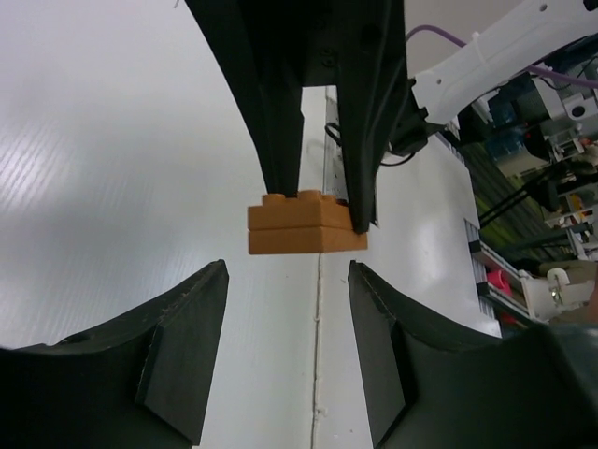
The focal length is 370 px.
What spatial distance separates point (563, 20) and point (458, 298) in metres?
0.530

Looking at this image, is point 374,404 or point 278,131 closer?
point 374,404

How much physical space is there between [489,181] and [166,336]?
14.869ft

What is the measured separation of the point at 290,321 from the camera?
412mm

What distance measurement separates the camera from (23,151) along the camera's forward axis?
277mm

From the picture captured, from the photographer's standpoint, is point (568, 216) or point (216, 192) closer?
point (216, 192)

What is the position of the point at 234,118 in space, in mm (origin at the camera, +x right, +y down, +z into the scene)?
(-84, -132, 454)

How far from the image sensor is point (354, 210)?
163 millimetres

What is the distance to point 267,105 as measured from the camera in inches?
6.13

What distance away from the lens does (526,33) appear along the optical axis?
1.228 ft

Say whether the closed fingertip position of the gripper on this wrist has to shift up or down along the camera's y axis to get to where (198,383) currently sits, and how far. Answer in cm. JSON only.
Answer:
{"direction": "down", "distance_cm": 3.0}

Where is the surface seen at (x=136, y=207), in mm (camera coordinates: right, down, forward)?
(-149, -16, 328)

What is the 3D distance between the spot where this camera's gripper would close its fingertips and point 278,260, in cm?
28.4

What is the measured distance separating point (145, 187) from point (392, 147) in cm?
34.5

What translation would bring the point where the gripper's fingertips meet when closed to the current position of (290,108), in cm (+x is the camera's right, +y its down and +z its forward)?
(0.1, -7.7, 3.3)

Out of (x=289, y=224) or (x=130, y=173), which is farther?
(x=130, y=173)

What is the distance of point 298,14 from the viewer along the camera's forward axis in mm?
154

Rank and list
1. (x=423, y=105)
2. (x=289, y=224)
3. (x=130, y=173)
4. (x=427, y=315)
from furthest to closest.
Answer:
(x=423, y=105) → (x=130, y=173) → (x=289, y=224) → (x=427, y=315)

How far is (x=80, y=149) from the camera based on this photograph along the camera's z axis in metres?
0.308

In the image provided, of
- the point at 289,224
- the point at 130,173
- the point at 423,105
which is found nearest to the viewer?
the point at 289,224

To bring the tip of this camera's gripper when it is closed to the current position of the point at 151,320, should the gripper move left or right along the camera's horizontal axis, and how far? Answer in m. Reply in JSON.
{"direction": "left", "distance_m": 0.029}

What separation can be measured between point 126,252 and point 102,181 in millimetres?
65

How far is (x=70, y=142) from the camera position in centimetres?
30.4

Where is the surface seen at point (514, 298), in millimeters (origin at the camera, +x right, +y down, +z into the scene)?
(547, 190, 939)

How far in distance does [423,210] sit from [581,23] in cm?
44.7

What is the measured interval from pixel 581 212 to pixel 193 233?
4.339m

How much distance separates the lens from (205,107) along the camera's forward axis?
16.76 inches
